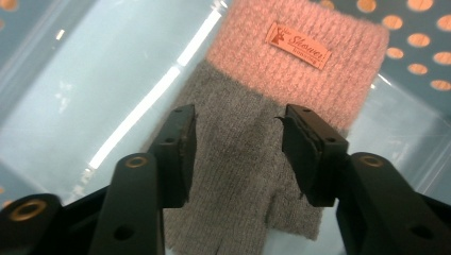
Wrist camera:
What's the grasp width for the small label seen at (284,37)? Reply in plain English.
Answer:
The small label seen at (284,37) is roughly 0.5 inches across.
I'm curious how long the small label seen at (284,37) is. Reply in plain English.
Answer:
The actual length of the small label seen at (284,37) is close to 1.6 inches.
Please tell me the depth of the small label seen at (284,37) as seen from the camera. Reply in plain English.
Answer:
The small label seen at (284,37) lies at roughly 5.5 inches from the camera.
